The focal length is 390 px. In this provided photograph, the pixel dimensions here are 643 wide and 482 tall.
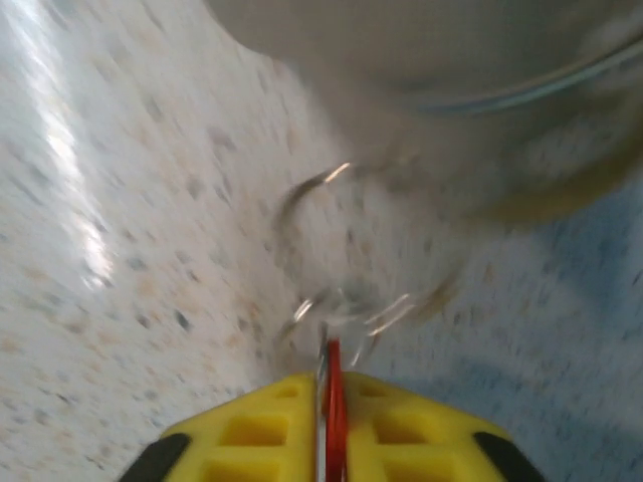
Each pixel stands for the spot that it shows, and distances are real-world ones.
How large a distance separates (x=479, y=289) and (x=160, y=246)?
8.1cm

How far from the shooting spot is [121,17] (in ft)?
0.23

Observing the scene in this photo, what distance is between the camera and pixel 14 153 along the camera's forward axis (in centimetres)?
7.5

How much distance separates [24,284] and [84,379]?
2.8 centimetres

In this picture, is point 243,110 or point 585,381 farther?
point 585,381

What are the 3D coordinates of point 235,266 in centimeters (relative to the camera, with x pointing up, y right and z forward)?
(-0.5, -2.0, 9.2)

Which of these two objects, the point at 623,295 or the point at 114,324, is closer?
the point at 114,324

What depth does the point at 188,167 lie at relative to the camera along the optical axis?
0.08 m

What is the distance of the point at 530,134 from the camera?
8.9cm

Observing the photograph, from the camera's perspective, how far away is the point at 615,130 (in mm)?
92

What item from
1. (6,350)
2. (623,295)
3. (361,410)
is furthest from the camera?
(623,295)

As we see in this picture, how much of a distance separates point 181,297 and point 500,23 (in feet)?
0.30

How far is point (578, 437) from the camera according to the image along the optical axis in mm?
139

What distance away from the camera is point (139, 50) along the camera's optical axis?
7.1cm

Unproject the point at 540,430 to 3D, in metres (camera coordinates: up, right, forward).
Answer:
(-0.064, 0.075, 0.134)

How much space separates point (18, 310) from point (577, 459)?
184 mm

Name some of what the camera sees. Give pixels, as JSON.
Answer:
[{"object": "key", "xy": [333, 402]}]

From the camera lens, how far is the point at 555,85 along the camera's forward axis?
0.280ft
